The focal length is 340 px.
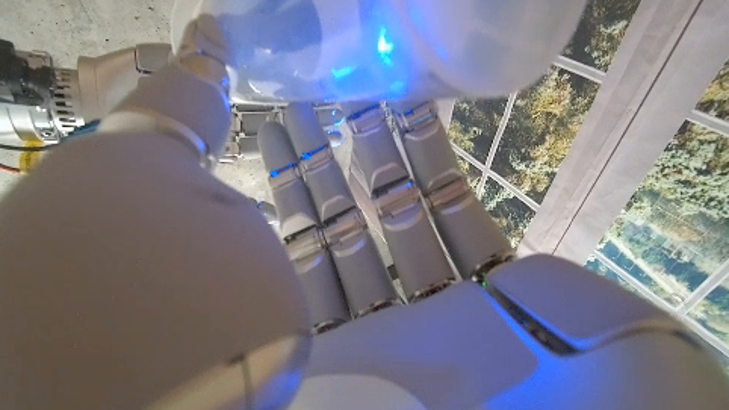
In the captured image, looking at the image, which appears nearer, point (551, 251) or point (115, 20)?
point (551, 251)

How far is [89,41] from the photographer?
623 mm

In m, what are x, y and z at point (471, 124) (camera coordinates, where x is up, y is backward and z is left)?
(0.135, -0.630, -0.197)

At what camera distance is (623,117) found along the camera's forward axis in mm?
421

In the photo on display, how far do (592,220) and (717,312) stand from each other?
160 millimetres

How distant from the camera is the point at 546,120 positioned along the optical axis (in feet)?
1.657

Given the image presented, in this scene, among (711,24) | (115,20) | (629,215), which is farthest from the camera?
(115,20)

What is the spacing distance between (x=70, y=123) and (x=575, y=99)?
21.48 inches

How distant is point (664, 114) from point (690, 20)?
8.6 centimetres

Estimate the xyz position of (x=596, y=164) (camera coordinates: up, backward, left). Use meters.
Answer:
(0.050, -0.458, -0.316)

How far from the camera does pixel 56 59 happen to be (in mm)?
611

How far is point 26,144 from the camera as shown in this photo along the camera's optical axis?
23.6 cm

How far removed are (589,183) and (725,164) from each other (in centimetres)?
13.7

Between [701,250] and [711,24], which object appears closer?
[711,24]

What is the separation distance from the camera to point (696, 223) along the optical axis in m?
0.380

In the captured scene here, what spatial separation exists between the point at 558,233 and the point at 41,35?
894 mm

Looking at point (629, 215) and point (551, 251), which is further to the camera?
point (551, 251)

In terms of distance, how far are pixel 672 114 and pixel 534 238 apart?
245 millimetres

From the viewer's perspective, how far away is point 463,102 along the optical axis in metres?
0.633

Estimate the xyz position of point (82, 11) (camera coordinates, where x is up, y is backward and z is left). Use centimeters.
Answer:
(29.9, -59.8, 47.6)

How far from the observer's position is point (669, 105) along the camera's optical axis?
1.249 ft

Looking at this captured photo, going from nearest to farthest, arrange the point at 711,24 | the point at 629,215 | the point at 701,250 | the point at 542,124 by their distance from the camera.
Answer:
the point at 711,24 < the point at 701,250 < the point at 629,215 < the point at 542,124

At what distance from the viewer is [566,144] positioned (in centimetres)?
48.8
